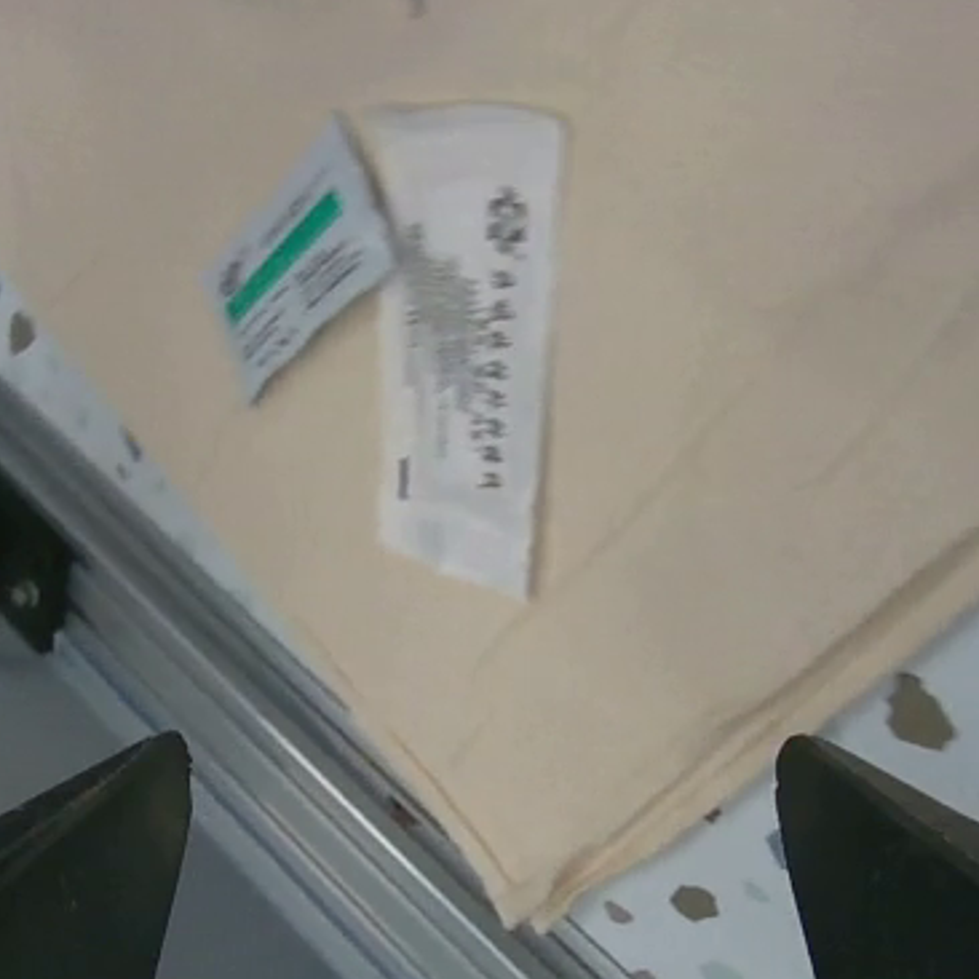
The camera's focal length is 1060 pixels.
the cloth at (926, 244) distance (gripper tips): 138 millimetres
